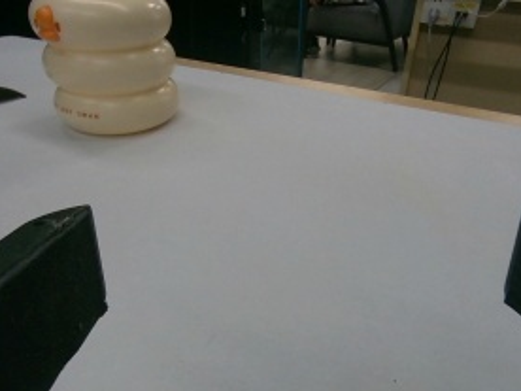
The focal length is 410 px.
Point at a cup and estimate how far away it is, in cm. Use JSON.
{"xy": [112, 65], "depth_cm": 30.2}
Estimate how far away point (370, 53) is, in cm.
375.7
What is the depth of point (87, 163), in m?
0.29
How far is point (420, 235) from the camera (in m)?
0.23
